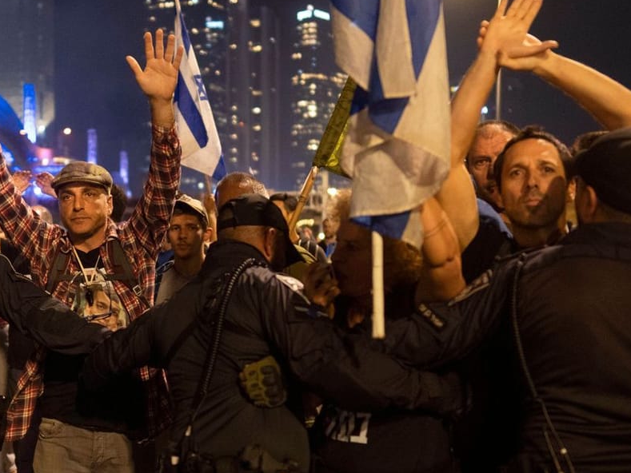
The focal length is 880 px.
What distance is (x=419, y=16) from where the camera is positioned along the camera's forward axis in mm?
2893

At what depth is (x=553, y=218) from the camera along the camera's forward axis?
3.36m

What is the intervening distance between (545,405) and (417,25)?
1203 mm

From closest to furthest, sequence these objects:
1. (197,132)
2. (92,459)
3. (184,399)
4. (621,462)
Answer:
(621,462) < (184,399) < (92,459) < (197,132)

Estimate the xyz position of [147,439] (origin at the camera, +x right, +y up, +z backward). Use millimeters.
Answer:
(-780, -951, -4006)

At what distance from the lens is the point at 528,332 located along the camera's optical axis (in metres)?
2.67

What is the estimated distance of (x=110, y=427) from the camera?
3.87 m

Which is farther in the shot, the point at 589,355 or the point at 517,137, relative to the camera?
the point at 517,137

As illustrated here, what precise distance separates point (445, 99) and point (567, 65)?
1.00 meters

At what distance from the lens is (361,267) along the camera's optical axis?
3029 millimetres

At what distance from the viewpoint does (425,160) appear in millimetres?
2753

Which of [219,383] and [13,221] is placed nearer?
[219,383]

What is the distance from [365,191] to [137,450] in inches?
75.9

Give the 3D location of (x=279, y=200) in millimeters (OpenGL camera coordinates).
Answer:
(-187, 175, -4414)

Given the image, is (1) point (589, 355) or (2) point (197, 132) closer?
(1) point (589, 355)

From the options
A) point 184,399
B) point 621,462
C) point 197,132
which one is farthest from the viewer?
point 197,132

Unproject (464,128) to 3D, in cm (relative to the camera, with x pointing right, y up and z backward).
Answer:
(47, 35, -309)

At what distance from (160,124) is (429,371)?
2.09 m

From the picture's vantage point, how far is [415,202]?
269cm

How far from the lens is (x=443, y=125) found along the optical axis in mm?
2798

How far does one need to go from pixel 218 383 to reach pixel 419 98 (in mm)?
1112

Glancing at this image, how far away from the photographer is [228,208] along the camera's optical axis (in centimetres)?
323

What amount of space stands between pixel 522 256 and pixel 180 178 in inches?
75.5
